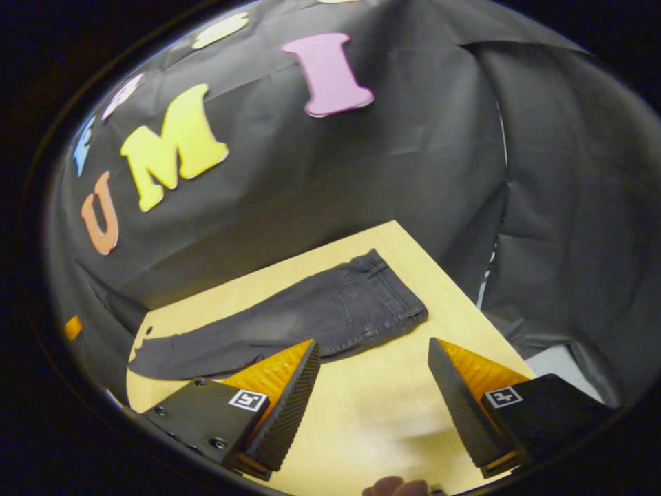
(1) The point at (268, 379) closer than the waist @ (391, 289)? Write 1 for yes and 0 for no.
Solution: 1
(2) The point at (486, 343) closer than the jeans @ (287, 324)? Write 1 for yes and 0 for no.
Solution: 1
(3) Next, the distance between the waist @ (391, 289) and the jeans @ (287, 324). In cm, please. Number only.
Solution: 18
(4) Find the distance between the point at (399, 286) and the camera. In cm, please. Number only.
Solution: 33
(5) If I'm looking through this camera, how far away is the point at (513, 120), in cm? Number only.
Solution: 37
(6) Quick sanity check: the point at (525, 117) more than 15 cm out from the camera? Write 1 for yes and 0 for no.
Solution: 1
